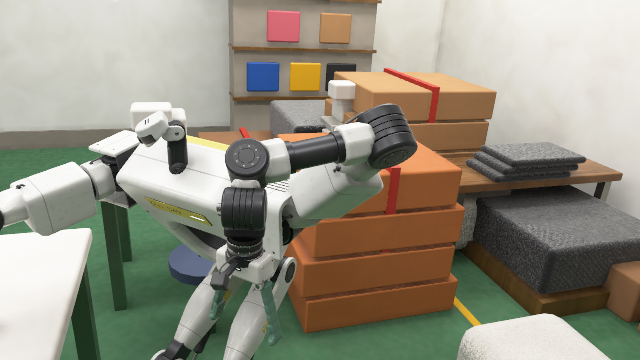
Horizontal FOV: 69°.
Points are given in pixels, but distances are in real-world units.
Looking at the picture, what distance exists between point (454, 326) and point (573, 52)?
265.8 centimetres

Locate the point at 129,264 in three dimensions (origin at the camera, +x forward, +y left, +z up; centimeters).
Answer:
(293.8, 120.7, -53.5)

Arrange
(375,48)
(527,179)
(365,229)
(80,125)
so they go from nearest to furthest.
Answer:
(365,229) < (527,179) < (80,125) < (375,48)

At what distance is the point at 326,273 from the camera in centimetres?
233.6

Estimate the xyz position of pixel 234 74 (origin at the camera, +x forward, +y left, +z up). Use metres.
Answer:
(4.669, 0.861, 1.062)

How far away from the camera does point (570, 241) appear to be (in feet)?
8.779

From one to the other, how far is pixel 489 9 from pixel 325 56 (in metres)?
1.772

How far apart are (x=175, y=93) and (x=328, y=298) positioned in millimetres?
3475

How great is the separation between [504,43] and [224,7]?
113.96 inches

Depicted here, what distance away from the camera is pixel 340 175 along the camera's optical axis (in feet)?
3.151

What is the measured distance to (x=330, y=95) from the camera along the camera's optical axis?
10.980 ft

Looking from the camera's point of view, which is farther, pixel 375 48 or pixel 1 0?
pixel 375 48

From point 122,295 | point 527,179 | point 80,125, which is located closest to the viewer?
point 122,295

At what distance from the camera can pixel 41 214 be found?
1.220 m

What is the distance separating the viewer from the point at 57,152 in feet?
15.521

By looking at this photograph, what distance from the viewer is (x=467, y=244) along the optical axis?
325.0 cm

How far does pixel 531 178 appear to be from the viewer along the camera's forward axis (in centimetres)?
299.2

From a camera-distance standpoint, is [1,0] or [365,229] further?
[1,0]

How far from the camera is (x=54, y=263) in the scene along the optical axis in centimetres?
157.4

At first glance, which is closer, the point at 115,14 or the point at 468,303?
the point at 468,303

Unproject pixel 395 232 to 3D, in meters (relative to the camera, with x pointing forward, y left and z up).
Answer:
(2.385, -0.388, -0.270)

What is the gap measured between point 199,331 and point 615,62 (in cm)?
356.2

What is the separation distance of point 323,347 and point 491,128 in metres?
3.424
